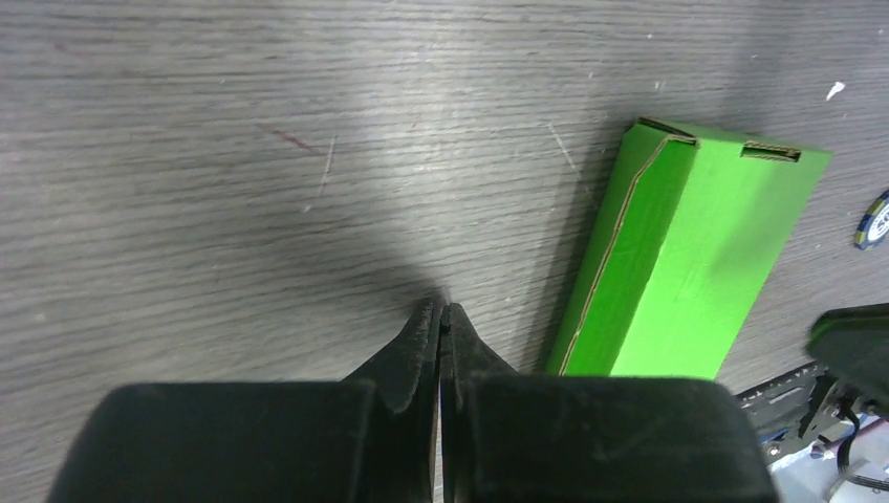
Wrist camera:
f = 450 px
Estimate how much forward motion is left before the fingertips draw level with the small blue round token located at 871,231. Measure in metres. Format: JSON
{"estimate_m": 0.097}
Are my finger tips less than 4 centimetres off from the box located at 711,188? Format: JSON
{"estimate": false}
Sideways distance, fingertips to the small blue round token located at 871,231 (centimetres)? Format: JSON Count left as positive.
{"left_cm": -25.3}
